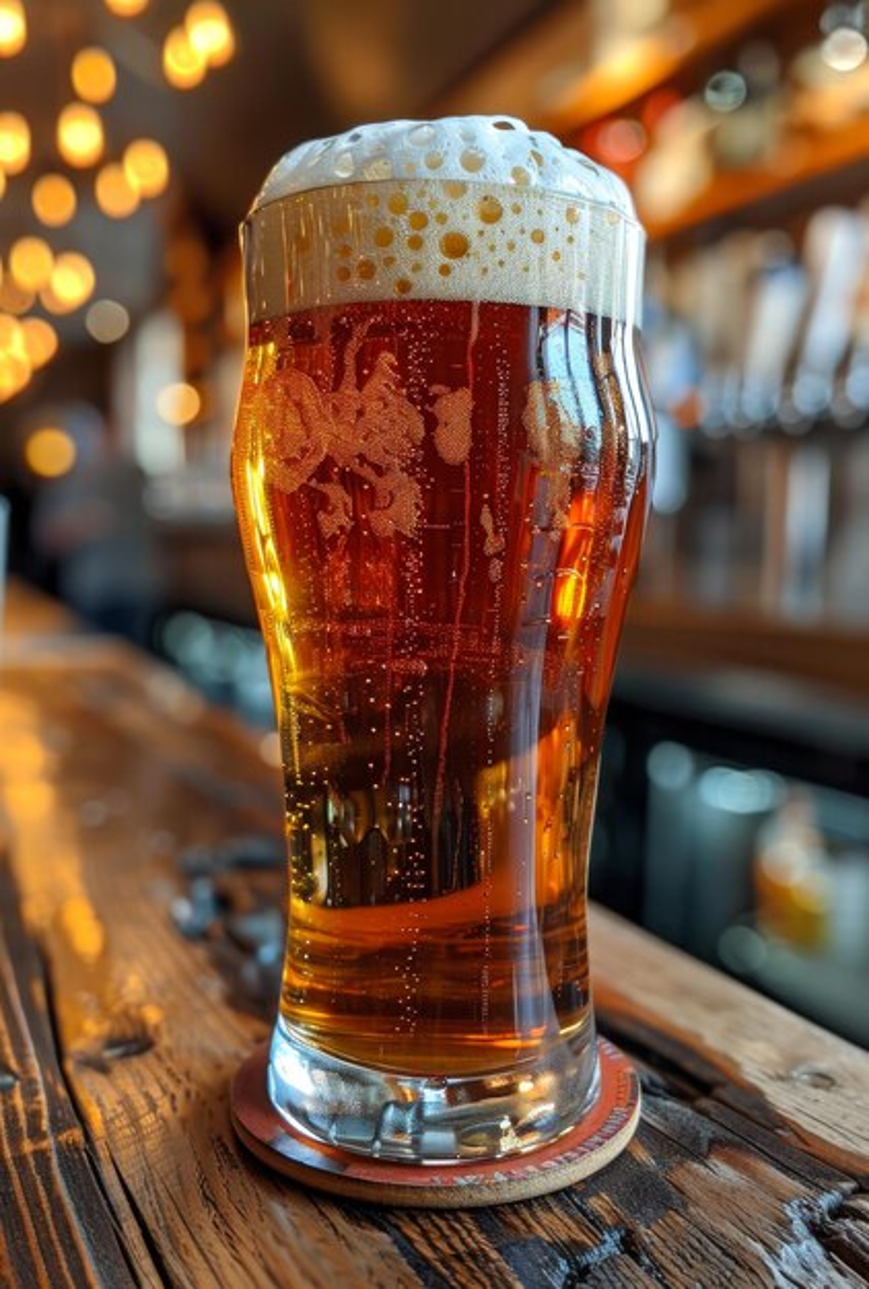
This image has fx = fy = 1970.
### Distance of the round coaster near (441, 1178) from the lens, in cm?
Measured from the camera, the round coaster near (441, 1178) is 44.8 centimeters away.

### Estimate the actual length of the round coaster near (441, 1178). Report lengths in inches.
Along its longest axis, the round coaster near (441, 1178) measures 3.5 inches.

